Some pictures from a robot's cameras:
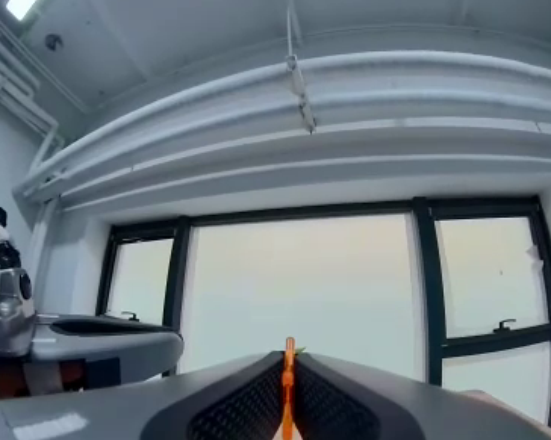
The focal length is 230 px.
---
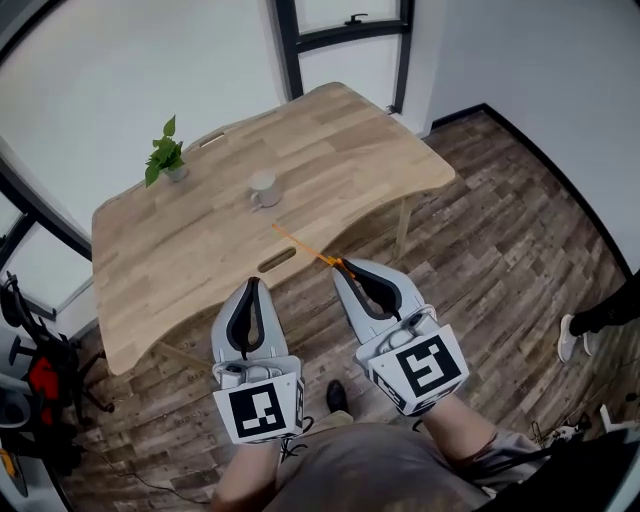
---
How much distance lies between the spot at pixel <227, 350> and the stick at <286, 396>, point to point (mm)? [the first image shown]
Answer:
1489 mm.
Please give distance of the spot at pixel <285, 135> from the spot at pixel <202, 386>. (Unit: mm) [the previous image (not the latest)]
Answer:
1277 mm.
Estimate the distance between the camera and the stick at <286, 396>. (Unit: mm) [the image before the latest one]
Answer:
87 mm.
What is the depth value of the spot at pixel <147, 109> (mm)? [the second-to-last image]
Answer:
1066 mm.
